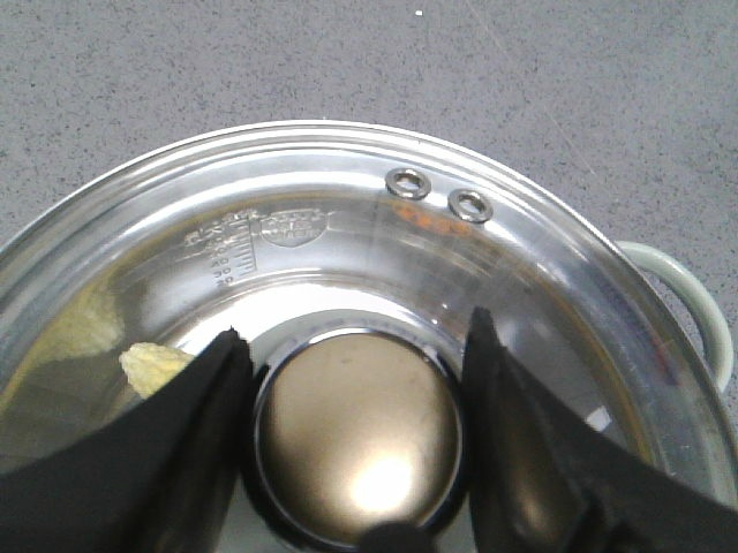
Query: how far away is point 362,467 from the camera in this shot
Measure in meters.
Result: 0.098 meters.
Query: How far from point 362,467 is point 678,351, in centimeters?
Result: 13.5 centimeters.
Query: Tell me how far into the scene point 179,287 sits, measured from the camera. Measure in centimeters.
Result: 21.1 centimeters.
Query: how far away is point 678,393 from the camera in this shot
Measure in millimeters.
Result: 181 millimeters.
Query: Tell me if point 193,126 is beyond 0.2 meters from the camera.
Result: Yes.
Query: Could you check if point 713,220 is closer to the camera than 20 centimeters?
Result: No.
